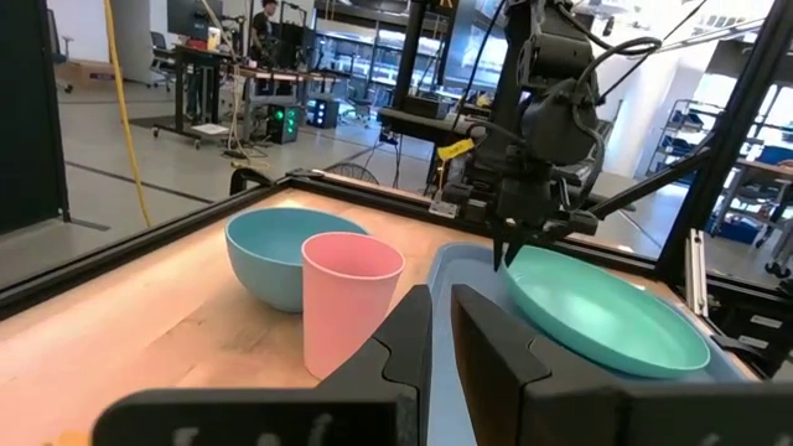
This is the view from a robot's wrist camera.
Operator: How far should the end effector advance along its axis to be level with the light blue bowl at (268, 233) in millimeters? Digits only.
Robot: 333
Operator: Right or left: which way to slide the gripper toward the light blue bowl at (268, 233)?
Robot: left
